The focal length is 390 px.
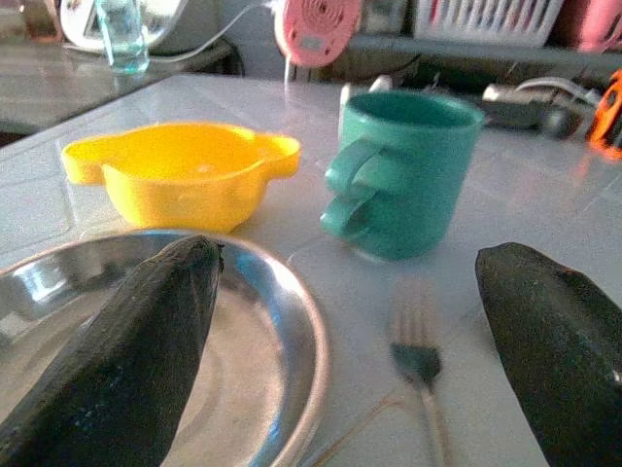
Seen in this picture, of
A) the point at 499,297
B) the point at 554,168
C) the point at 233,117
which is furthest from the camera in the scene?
the point at 233,117

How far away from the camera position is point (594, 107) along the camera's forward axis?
54.6cm

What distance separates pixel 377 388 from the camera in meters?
0.176

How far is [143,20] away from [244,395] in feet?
2.679

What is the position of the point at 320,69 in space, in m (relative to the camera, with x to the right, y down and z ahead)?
(0.013, -0.293, 0.715)

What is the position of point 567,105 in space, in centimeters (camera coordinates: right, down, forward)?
(36.2, -17.8, 55.9)

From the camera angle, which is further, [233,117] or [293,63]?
[293,63]

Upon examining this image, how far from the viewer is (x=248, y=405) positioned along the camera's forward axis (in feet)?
0.537

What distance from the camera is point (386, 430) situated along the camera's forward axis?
16.0 cm

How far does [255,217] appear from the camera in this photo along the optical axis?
29.7 cm

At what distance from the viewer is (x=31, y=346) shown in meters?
0.175

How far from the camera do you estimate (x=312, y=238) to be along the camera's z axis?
0.911 feet

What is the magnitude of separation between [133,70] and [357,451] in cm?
72.1

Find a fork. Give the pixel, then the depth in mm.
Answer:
[418, 354], 193 mm

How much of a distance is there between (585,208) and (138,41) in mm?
696

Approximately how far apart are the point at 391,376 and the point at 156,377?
0.140m

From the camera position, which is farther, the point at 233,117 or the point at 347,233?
the point at 233,117

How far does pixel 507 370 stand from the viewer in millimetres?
86
